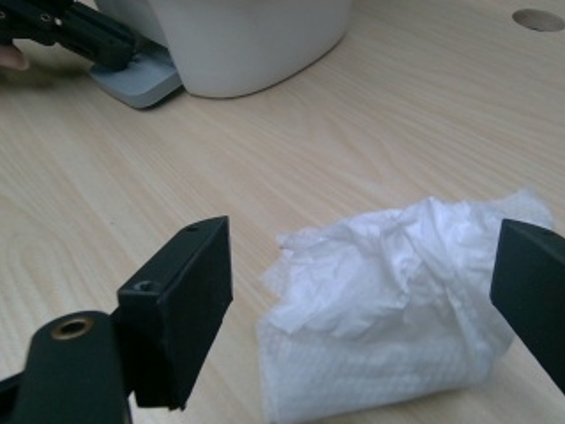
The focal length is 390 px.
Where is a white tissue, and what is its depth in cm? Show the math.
Position in the image: (385, 331)
Edges: (384, 210), (425, 393)
Apparent span = √((425 − 384)² + (393 − 210)²) = 188 px
True span ≈ 7.1 cm
Depth = focal length × true span / apparent span = 390 × 7.1 / 188 = 14.7 cm
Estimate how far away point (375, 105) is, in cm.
27.4
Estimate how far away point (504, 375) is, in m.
0.156
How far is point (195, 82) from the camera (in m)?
0.263
